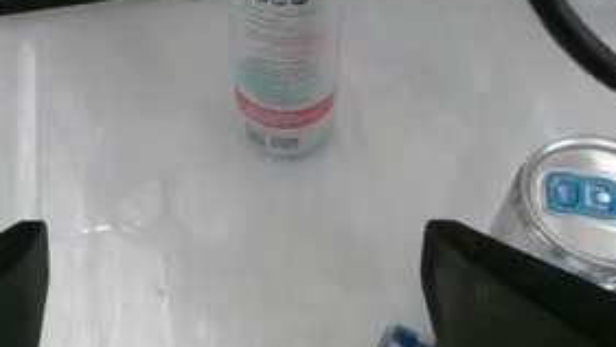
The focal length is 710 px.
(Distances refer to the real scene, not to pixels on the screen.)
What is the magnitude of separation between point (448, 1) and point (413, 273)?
20.0 centimetres

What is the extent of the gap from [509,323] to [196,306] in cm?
29.5

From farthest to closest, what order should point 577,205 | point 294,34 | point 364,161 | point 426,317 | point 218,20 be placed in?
1. point 218,20
2. point 364,161
3. point 426,317
4. point 294,34
5. point 577,205

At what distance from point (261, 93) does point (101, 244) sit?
0.399ft

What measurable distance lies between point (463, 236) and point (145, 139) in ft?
1.113

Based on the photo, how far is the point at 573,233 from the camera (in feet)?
0.831

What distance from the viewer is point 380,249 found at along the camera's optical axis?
0.392 metres

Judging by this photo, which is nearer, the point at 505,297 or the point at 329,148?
the point at 505,297

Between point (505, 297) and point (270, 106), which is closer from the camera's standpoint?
point (505, 297)

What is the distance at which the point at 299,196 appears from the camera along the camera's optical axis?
0.406 meters

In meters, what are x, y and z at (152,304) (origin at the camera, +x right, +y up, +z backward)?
(-0.082, -0.068, -0.368)

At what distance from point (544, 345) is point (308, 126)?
0.314 m

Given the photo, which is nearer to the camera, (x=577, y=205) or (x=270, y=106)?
(x=577, y=205)

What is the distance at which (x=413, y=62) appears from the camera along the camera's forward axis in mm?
461

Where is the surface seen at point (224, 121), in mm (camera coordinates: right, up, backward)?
(-51, 31, -431)

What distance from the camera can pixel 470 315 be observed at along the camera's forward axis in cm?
9.8

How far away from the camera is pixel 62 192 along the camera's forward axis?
39.9 cm

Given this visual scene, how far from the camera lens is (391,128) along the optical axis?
43.3 cm

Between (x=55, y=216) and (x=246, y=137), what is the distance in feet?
0.391

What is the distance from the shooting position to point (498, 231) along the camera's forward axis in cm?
28.7

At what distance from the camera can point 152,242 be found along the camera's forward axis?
15.20 inches

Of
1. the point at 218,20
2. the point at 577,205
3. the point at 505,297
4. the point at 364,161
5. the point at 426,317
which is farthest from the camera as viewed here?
the point at 218,20

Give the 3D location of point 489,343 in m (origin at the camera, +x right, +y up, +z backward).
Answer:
(0.021, -0.021, -0.094)
